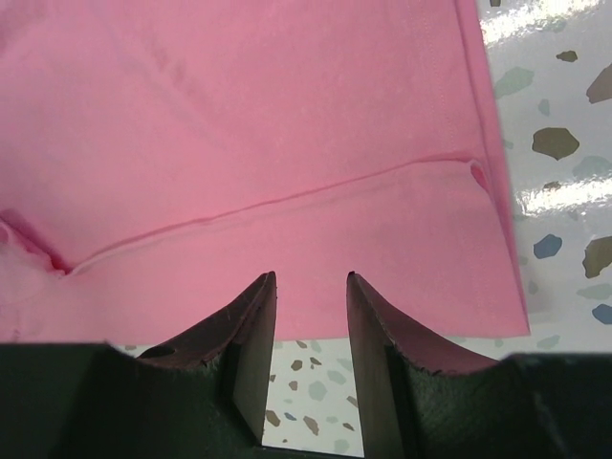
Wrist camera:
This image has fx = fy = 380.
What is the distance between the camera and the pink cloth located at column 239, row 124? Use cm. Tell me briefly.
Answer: The pink cloth located at column 239, row 124 is at a depth of 26.2 cm.
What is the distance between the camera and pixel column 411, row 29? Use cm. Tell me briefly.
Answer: Pixel column 411, row 29 is at a depth of 20.1 cm.
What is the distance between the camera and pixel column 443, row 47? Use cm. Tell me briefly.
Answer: Pixel column 443, row 47 is at a depth of 19.8 cm.
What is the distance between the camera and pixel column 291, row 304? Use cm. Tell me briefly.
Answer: Pixel column 291, row 304 is at a depth of 29.5 cm.
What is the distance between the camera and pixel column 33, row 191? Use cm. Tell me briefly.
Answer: Pixel column 33, row 191 is at a depth of 38.0 cm.
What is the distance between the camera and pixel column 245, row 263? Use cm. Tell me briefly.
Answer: Pixel column 245, row 263 is at a depth of 30.0 cm.
